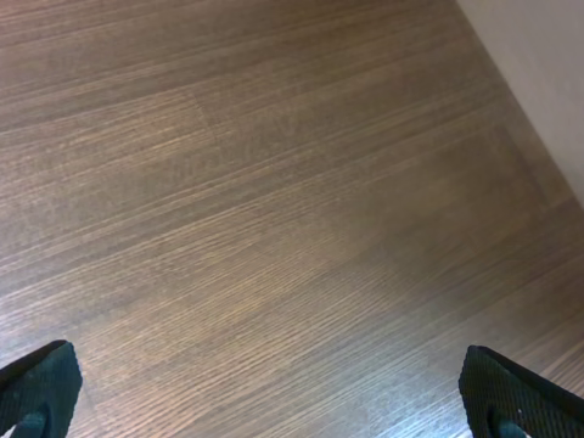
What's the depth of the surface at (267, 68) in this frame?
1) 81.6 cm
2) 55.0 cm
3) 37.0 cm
3
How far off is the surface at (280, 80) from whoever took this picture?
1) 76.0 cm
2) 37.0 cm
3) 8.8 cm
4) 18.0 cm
2
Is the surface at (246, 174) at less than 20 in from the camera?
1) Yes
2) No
1
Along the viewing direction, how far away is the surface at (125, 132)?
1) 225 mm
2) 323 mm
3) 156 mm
2
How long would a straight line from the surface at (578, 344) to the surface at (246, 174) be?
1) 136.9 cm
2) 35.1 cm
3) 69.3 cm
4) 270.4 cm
2
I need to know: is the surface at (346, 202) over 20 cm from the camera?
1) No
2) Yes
2
